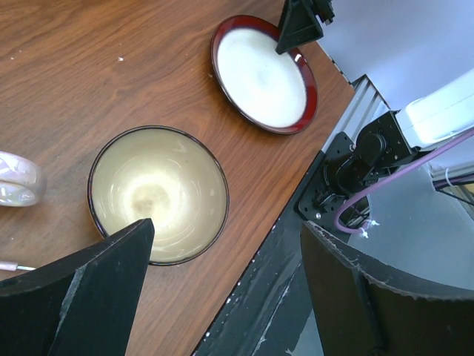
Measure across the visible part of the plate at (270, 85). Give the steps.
True span ≈ 20.1 cm
Edge pixels: (219, 24), (308, 124)
Span in pixels = √((308 - 219)² + (124 - 24)²) = 134 px
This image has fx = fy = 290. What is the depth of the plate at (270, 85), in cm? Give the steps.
Depth = focal length · true span / span in pixels = 290 · 20.1 / 134 = 43.5 cm
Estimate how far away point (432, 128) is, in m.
0.319
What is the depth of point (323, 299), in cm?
11.1
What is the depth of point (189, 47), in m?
0.404
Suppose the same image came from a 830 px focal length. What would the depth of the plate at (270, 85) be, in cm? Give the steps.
Depth = focal length · true span / span in pixels = 830 · 20.1 / 134 = 124.5 cm
